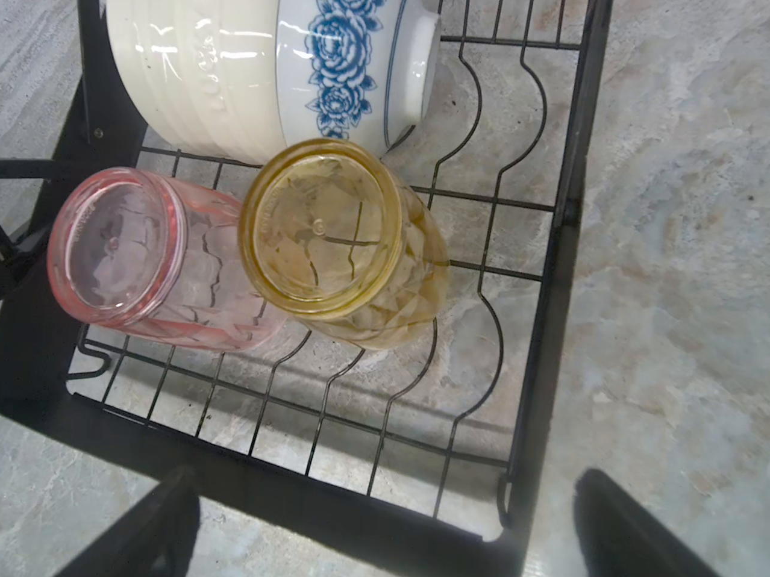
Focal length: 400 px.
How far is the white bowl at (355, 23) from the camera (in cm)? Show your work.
Real size: about 6.4 cm
Edges: (278, 20), (438, 38)
Apparent size = sqrt((438 - 278)^2 + (38 - 20)^2) = 161 px
Distance = focal length * real size / apparent size = 400 * 6.4 / 161 = 15.9 cm
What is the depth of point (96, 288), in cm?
16.1
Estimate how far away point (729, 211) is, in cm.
21.7
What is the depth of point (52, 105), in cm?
34.2
